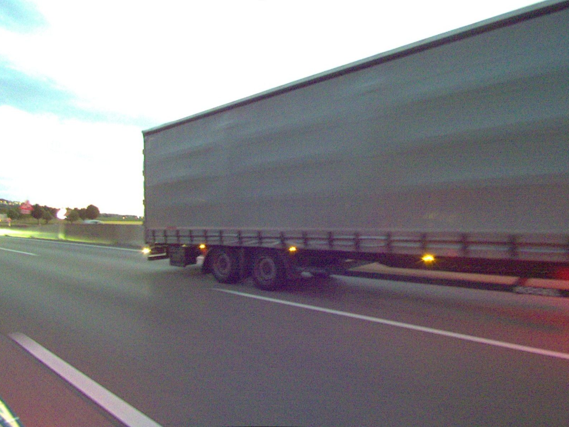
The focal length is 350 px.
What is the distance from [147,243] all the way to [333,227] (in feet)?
22.5

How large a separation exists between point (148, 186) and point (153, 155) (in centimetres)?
86

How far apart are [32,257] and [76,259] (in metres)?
2.67

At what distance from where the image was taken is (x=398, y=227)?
5.48 meters

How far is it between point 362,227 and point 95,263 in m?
9.76

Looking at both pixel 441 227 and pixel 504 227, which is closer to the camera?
pixel 504 227

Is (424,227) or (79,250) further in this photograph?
(79,250)

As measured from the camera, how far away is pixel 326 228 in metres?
6.24

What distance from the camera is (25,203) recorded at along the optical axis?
3534 cm

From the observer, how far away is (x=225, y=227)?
7781mm

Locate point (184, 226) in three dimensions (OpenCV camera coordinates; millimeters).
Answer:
(-2484, 326, 8681)

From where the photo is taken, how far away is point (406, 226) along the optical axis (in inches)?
213

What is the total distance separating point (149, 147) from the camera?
9.68 metres

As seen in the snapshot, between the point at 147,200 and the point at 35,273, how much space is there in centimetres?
367

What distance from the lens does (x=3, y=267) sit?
35.7 ft

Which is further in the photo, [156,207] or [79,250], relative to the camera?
[79,250]

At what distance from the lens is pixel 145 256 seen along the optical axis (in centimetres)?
1024

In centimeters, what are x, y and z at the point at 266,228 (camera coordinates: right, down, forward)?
(-38, 29, 708)

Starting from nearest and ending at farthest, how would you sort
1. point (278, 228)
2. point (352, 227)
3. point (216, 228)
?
point (352, 227) → point (278, 228) → point (216, 228)

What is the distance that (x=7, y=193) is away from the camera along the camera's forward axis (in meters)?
34.3

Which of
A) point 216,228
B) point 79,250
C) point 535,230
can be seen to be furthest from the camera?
point 79,250

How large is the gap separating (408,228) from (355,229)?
2.78ft

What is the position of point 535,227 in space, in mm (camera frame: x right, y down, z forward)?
(3031, 159, 4481)
